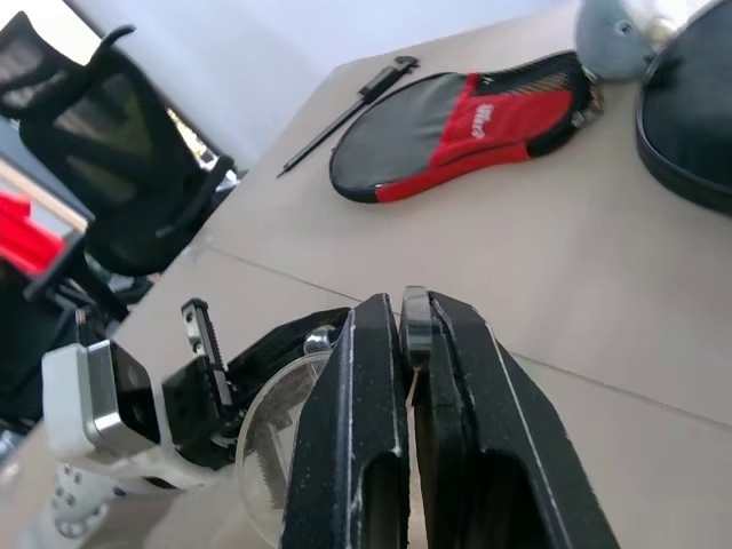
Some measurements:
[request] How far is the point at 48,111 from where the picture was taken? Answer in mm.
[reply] 995
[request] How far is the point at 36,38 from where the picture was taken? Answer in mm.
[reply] 889
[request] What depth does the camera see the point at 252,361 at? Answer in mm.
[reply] 257
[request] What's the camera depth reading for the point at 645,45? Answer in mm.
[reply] 314
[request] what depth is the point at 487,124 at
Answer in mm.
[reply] 388
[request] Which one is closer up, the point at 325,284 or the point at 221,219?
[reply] point at 325,284
